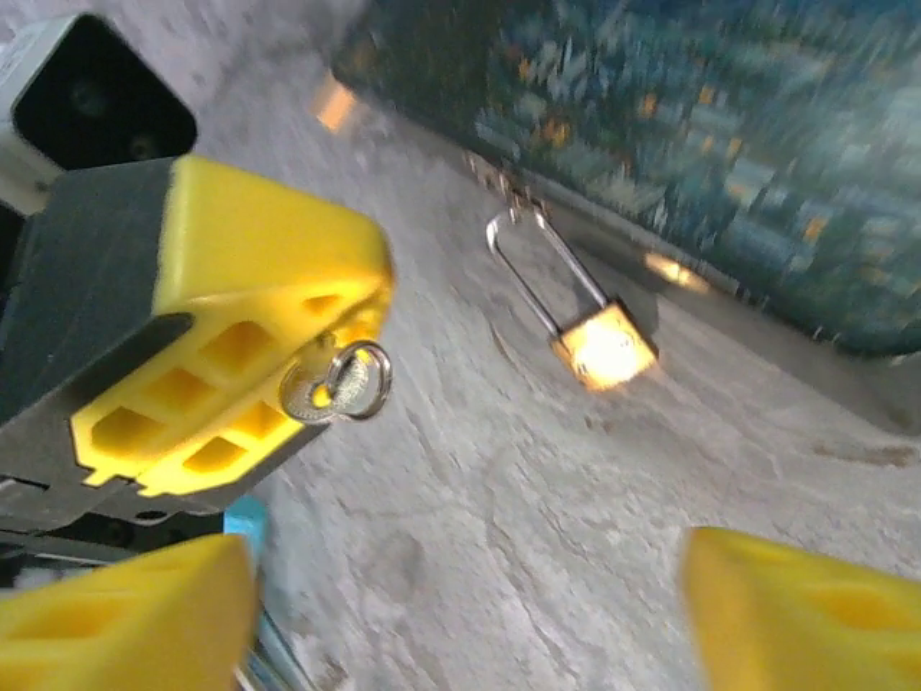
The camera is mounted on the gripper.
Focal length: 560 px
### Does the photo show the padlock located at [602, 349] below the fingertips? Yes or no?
No.

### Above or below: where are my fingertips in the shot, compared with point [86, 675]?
Above.

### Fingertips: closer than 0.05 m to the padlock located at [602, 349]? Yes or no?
No.

